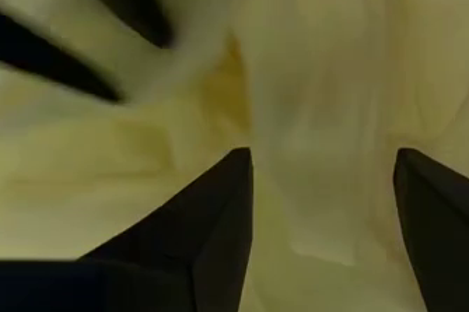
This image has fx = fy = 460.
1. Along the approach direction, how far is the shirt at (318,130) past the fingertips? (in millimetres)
49
